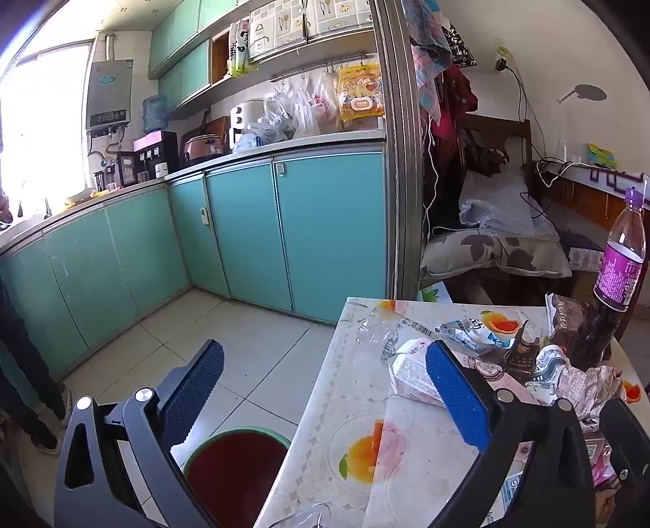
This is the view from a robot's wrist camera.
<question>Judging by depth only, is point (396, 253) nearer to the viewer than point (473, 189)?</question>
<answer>Yes.</answer>
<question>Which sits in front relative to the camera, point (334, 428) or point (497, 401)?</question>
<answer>Point (497, 401).</answer>
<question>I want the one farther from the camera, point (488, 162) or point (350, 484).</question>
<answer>Point (488, 162).</answer>
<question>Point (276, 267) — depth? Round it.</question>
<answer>1.04 m.</answer>
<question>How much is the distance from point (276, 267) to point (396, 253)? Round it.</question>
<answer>0.63 m.</answer>
